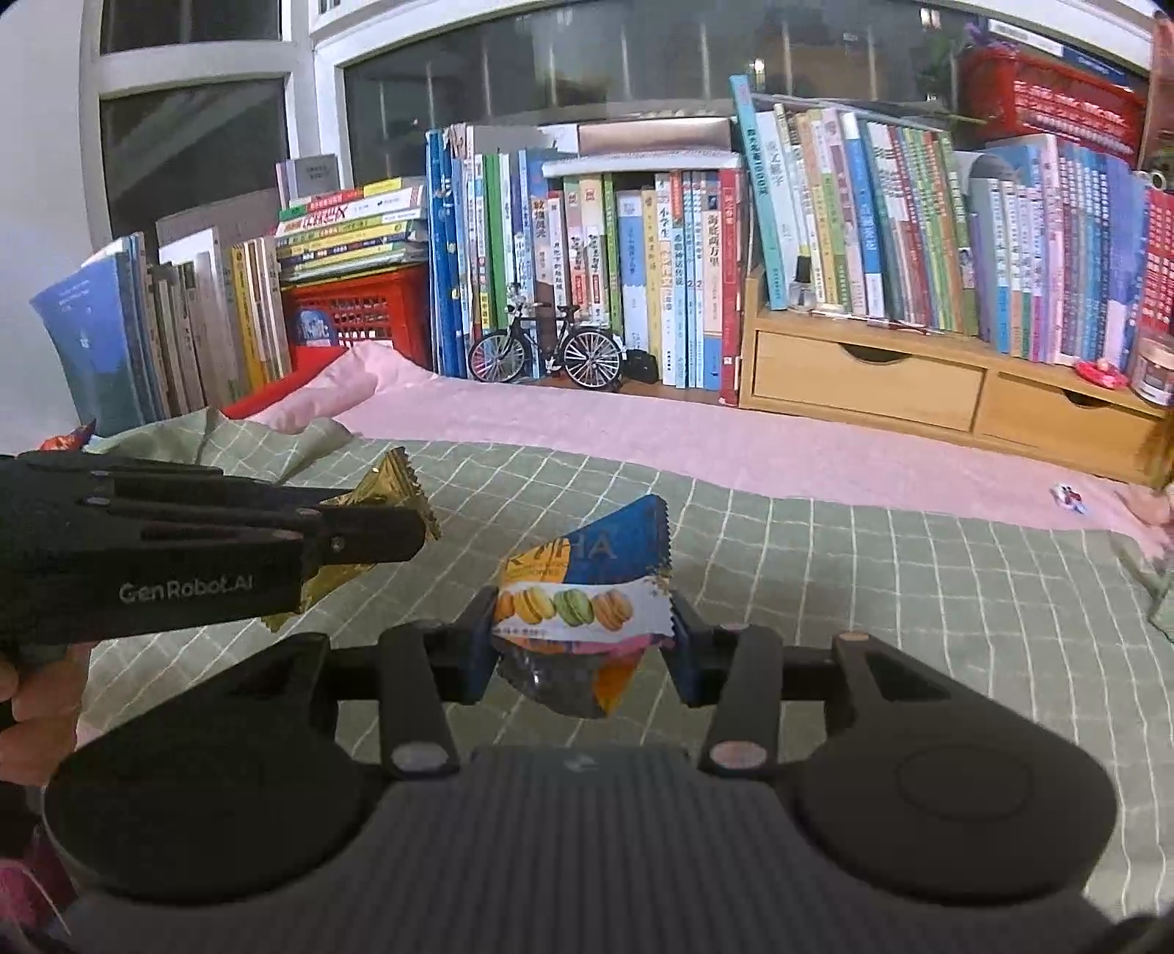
**Is it the small candy wrapper at <585, 601> or the gold wrapper at <389, 485> that's closer to the camera?**
The small candy wrapper.

**how far the small candy wrapper at <585, 601> from the gold wrapper at <389, 485>
[cm]**
Around 9.3 cm.

**Can you estimate how wide the small candy wrapper at <585, 601> actually is (cm)?**
Around 3.9 cm.

